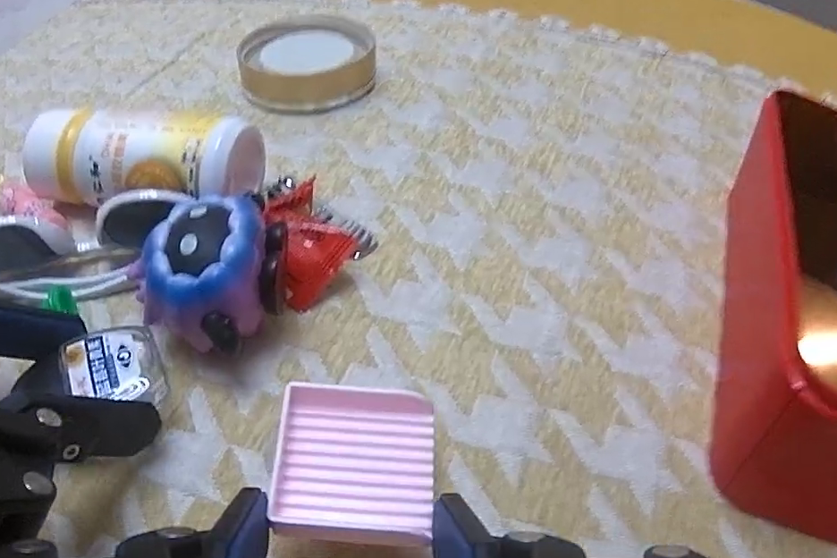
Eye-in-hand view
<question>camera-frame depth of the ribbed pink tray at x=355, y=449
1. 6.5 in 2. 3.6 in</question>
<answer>1</answer>
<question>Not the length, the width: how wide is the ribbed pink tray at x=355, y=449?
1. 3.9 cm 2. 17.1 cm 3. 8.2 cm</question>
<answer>1</answer>
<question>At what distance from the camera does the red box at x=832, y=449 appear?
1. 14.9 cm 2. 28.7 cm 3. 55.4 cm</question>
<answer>1</answer>
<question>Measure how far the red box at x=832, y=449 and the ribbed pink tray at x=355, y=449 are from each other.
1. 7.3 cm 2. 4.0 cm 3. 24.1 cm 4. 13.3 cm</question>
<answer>4</answer>
